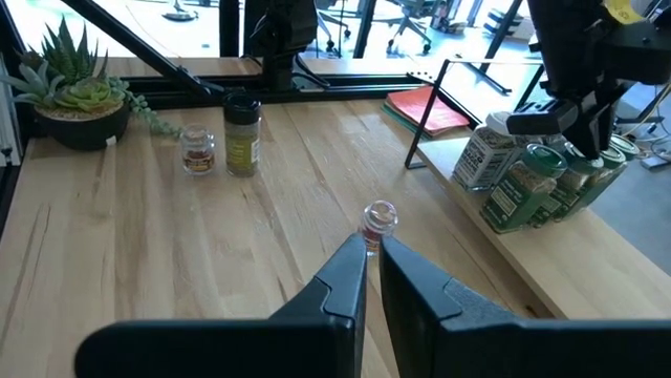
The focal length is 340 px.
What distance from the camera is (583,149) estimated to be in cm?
37.8

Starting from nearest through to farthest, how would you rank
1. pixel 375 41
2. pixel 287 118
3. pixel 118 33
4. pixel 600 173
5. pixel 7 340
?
pixel 7 340, pixel 600 173, pixel 118 33, pixel 287 118, pixel 375 41

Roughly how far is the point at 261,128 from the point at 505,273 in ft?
1.378

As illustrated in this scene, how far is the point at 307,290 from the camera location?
0.069 meters

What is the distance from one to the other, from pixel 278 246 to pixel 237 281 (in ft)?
0.208

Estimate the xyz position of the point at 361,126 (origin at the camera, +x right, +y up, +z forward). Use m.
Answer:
(0.036, 0.117, 0.623)

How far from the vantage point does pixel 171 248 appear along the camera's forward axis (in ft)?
1.206

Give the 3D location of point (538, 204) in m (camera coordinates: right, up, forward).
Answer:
(0.229, -0.016, 0.393)

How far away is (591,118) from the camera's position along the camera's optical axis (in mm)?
340

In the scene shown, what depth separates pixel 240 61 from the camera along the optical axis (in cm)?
71.7

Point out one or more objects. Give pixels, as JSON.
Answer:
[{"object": "small clear-topped jar", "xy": [379, 222]}]

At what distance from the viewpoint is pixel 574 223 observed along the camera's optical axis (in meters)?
0.465

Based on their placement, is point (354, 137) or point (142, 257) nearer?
point (142, 257)

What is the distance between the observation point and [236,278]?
357 mm

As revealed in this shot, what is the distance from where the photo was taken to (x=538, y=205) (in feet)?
1.298

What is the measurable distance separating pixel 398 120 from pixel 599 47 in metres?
0.377

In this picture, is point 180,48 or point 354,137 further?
point 180,48

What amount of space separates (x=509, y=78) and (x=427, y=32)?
3.464ft
